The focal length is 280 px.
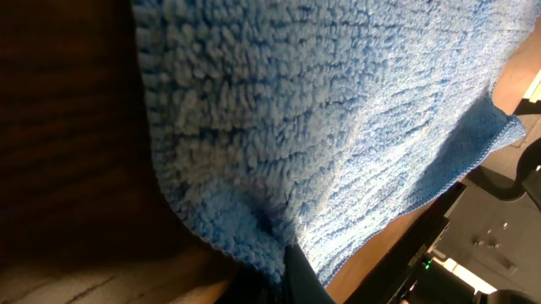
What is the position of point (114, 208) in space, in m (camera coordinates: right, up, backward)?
(-0.029, -0.010, -0.050)

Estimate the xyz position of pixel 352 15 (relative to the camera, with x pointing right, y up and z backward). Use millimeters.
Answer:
(20, 35, -70)

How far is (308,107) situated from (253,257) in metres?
0.043

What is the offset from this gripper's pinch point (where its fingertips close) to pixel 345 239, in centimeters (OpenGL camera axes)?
(4.0, -1.3, -5.1)

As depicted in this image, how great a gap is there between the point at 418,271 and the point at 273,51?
1.194ft

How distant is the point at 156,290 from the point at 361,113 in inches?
3.23

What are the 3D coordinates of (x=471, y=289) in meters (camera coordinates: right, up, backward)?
(0.227, -0.157, -0.311)

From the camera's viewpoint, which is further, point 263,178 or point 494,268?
point 494,268

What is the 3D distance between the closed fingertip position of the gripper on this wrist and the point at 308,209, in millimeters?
20

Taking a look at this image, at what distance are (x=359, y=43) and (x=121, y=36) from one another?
61 millimetres

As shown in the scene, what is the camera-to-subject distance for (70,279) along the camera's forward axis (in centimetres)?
5.0

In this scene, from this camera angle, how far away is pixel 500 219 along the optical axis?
97.00 inches

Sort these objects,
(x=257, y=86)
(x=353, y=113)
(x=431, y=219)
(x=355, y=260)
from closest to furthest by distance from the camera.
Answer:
(x=257, y=86) → (x=353, y=113) → (x=355, y=260) → (x=431, y=219)

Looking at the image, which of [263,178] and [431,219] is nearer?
[263,178]

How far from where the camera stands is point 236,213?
7.2 centimetres

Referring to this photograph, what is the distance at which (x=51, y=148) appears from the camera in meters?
0.039

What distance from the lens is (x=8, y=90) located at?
3.3 centimetres

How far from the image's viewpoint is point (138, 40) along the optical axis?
0.040 meters

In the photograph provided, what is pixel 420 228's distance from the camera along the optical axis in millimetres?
359

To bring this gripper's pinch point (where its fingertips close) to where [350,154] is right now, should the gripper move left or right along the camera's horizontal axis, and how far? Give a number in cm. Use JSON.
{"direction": "right", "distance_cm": 3.0}

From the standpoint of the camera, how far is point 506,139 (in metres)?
0.217

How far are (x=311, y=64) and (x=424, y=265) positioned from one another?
355 mm

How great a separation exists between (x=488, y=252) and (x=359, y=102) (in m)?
3.371

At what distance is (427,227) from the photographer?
0.363 metres

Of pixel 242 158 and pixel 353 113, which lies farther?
pixel 353 113

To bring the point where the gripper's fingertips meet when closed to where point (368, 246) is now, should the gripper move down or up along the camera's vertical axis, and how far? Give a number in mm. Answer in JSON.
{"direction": "down", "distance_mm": 44}

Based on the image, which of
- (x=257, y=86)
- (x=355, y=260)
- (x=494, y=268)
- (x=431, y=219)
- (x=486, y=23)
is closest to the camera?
(x=257, y=86)
